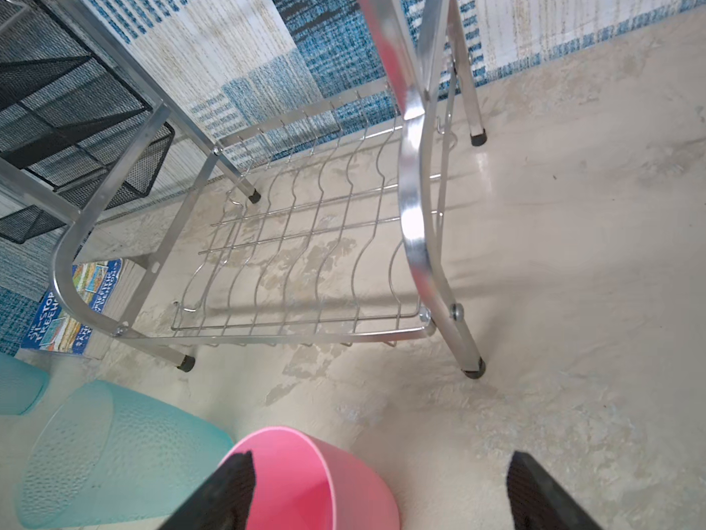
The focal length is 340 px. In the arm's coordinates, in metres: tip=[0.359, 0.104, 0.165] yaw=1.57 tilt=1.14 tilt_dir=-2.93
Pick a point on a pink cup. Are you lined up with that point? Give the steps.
Pink cup: pixel (300, 523)
Going straight down, the gripper lands at: (478, 512)
Error right in the image ≈ -0.113 m
Error up in the image ≈ -0.004 m
Image right, in the arm's axes = (cos(yaw), sin(yaw)) = (cos(1.57), sin(1.57)) = (0.001, 1.000)
Image up, in the arm's axes = (-sin(yaw), cos(yaw)) = (-1.000, 0.001)
Move = error right · image right + error up · image up = -0.113 · (0.001, 1.000) + (-0.004) · (-1.000, 0.001) = (0.004, -0.113) m
Goal = tip + move = (0.359, 0.104) + (0.004, -0.113) = (0.363, -0.009) m
Length of the move = √(0.004² + (-0.113)²) = 0.113 m
Lined up (within 0.02 m)? 0.113 ≥ 0.02, so no
